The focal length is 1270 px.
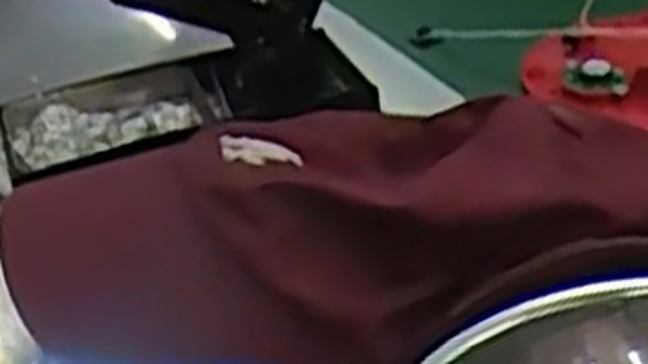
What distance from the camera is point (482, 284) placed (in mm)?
427

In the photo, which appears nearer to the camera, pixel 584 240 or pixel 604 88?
pixel 584 240

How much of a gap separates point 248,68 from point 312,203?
0.468ft

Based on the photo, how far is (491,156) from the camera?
1.428ft

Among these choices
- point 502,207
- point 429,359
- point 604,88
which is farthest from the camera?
point 604,88

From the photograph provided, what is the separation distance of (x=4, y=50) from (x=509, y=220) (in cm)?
53.2

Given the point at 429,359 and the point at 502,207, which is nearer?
the point at 429,359

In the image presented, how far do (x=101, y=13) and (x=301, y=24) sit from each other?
271 millimetres

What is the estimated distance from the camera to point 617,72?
598 mm

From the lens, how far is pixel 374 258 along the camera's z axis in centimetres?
43.9

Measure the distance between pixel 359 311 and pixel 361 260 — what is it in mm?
18

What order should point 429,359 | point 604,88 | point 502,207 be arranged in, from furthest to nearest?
point 604,88 → point 502,207 → point 429,359

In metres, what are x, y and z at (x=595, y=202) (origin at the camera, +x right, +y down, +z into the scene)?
(0.089, 0.007, 0.427)

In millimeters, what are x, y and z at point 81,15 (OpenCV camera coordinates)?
(-153, -105, 789)

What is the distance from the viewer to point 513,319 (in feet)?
1.320

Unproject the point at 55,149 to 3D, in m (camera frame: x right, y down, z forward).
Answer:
(-0.121, -0.015, 0.562)

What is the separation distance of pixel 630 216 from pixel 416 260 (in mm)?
71

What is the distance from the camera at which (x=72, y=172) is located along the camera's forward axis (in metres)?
0.512

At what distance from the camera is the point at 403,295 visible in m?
0.439

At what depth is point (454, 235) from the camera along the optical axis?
43.3cm

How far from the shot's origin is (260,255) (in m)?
0.450

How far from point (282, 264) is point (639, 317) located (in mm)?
120
